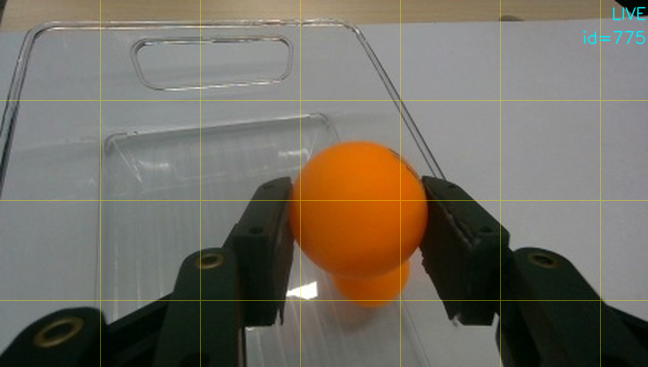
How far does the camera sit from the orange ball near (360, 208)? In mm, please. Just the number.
72
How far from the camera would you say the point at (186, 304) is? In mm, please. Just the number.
58
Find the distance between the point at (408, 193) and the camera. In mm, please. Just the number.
75
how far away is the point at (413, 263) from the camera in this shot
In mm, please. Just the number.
203
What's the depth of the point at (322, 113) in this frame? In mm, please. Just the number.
253
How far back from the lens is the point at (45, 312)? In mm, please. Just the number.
158
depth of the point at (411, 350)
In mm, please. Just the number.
177
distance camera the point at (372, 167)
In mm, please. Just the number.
74
